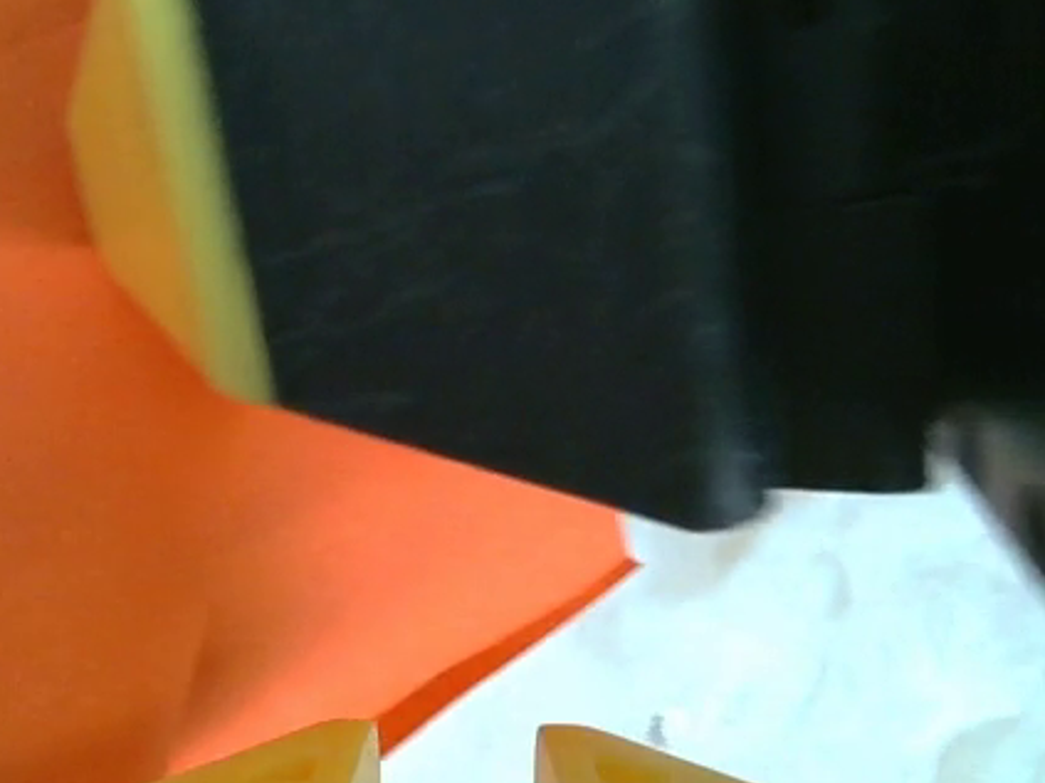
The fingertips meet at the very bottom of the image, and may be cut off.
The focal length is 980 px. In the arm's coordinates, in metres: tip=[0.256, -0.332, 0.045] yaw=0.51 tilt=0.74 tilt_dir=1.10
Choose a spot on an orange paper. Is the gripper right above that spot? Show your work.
Orange paper: pixel (67, 576)
Spot straight below the gripper: (308, 682)
Offset right in the image ≈ -0.027 m
Offset up in the image ≈ 0.016 m
Image right, in the arm's axes = (cos(yaw), sin(yaw)) = (cos(0.51), sin(0.51)) = (0.873, 0.488)
Image up, in the arm's axes = (-sin(yaw), cos(yaw)) = (-0.488, 0.873)
Move = offset right × image right + offset up × image up = -0.027 × (0.873, 0.488) + 0.016 × (-0.488, 0.873) = (-0.031, 0.001) m
Goal = tip + move = (0.256, -0.332) + (-0.031, 0.001) = (0.225, -0.331) m
Distance to move = √((-0.031)² + 0.001²) = 0.031 m
Lined up (within 0.02 m)? 0.031 ≥ 0.02, so no
